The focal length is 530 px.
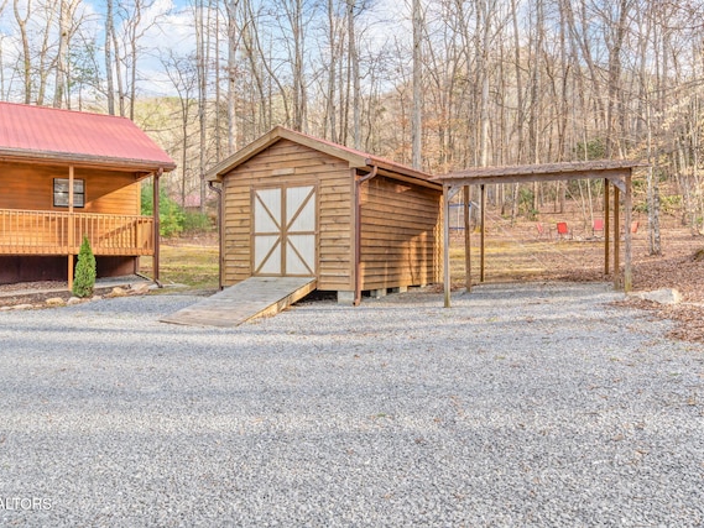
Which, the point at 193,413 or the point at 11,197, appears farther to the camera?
the point at 11,197

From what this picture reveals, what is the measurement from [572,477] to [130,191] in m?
15.0

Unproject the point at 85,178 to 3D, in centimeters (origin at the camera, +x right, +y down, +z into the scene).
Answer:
(-734, -236, 1448)

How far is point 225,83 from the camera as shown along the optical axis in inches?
1138

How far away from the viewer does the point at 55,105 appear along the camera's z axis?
23.8 metres

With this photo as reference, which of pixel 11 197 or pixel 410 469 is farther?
pixel 11 197

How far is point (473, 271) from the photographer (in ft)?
53.1

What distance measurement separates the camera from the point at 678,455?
3.44 meters

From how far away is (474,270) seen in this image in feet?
53.6

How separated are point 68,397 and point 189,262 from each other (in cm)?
1318

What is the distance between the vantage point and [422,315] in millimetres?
9199

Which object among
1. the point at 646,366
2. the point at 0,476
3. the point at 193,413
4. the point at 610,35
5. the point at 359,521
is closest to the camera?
the point at 359,521

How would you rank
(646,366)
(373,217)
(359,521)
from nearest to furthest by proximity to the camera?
(359,521) < (646,366) < (373,217)

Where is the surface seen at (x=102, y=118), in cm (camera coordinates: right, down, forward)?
(-763, -446, 1603)

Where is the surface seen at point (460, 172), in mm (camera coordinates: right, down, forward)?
(2010, -1693, 9920)

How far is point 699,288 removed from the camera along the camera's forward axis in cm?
998

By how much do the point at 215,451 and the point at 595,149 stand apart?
1148 inches

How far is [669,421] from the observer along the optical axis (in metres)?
4.01

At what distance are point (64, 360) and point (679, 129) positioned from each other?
24.2m

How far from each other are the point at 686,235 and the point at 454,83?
1485cm

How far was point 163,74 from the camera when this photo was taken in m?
29.0

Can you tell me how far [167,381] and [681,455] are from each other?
443cm
